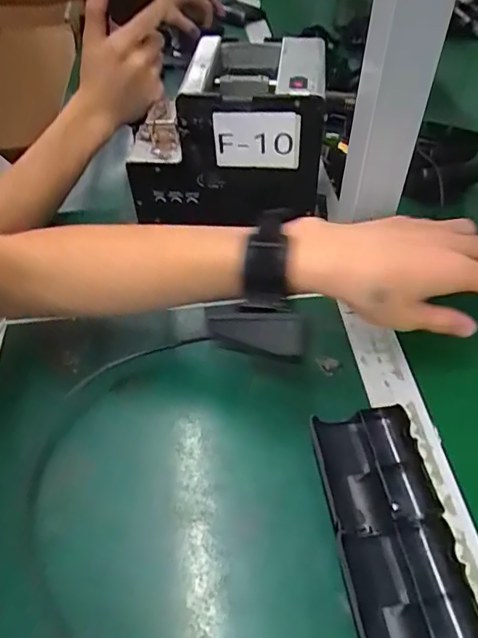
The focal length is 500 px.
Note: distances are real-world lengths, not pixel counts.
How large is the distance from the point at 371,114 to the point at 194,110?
14.7 cm

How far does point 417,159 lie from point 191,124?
9.97 inches

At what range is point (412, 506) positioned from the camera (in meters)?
0.318

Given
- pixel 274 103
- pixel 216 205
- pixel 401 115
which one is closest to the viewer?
pixel 401 115

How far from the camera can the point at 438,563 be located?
295mm

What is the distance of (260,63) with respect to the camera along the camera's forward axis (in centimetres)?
49.6

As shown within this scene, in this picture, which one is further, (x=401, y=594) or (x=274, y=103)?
(x=274, y=103)

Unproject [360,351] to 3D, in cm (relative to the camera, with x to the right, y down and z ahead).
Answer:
(10.2, 2.7, 42.2)

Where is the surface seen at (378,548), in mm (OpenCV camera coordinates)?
(85, 140, 306)

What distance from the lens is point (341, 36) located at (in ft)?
2.723

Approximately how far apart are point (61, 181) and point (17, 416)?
252mm

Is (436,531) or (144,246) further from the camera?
(144,246)

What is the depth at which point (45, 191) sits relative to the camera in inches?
19.41

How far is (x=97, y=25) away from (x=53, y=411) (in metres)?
0.387

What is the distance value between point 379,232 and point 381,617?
23.7 centimetres

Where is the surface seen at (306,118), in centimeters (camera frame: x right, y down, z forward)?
(5.6, -16.6, 41.7)

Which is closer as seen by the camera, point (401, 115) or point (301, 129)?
point (401, 115)

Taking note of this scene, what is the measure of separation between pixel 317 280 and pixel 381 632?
0.208 m

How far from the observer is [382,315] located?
0.348 m

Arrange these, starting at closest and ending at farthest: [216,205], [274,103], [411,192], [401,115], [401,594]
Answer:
[401,594] → [401,115] → [274,103] → [216,205] → [411,192]

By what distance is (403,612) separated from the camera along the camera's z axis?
11.21 inches

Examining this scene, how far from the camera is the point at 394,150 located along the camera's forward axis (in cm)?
41.3

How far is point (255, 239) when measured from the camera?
1.109ft
